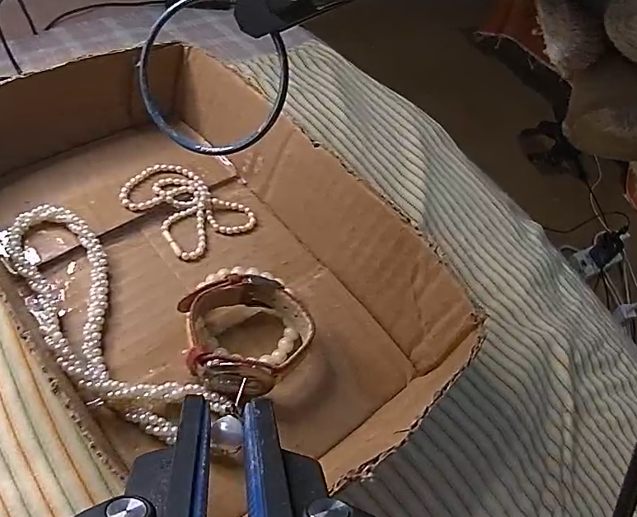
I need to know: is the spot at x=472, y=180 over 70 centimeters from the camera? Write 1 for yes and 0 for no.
0
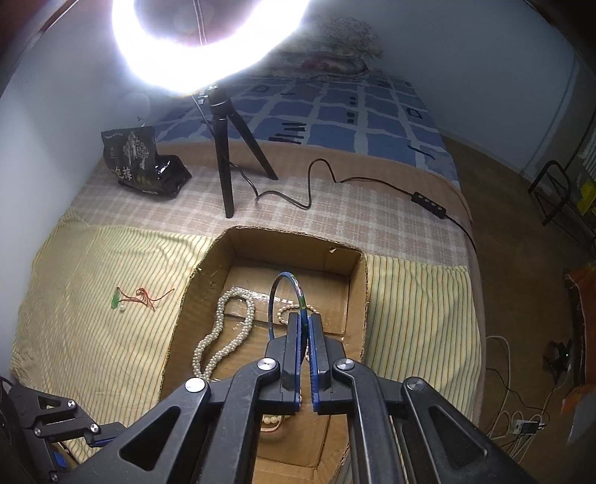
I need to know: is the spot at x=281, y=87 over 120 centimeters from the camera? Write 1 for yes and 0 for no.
0
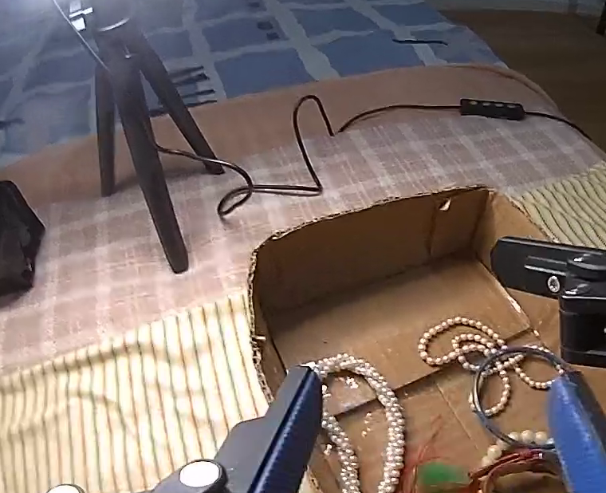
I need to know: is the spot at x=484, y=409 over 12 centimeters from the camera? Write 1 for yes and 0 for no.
1
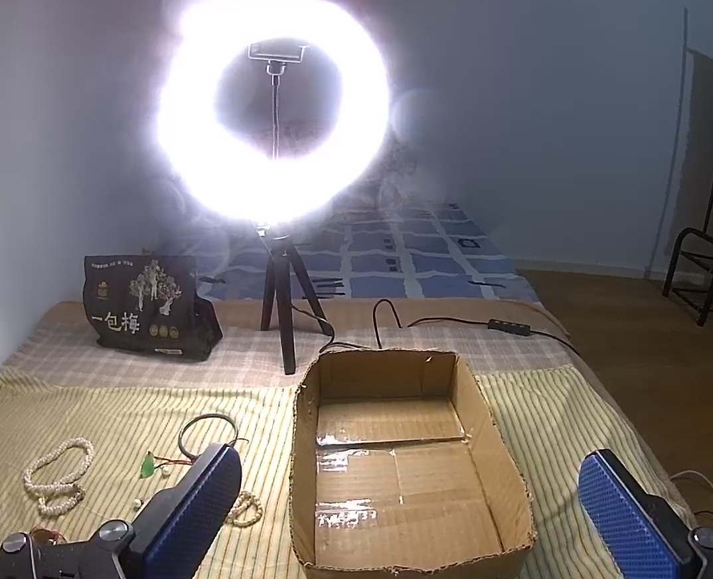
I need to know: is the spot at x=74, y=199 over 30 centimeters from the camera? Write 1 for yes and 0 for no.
1
